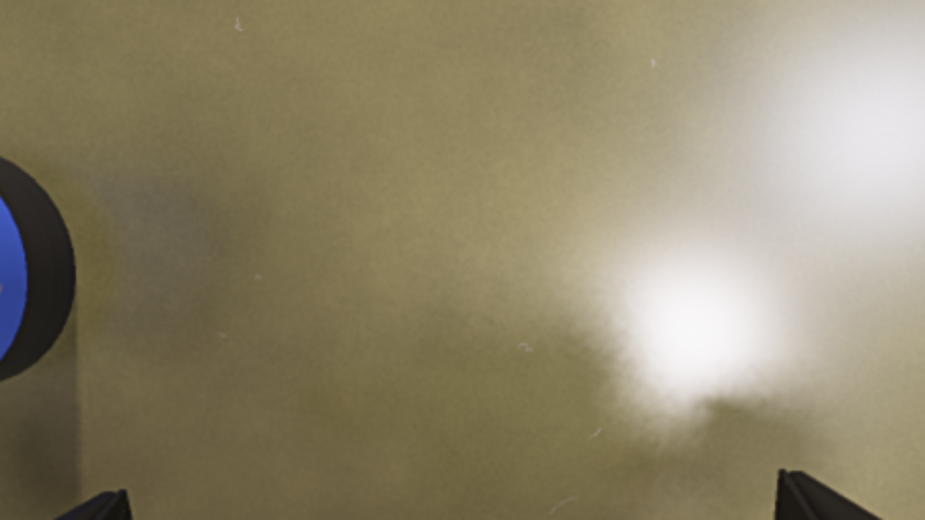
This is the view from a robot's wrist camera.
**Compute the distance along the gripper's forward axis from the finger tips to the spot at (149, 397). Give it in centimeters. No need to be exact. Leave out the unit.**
5

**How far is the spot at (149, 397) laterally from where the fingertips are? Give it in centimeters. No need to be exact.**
7 to the left

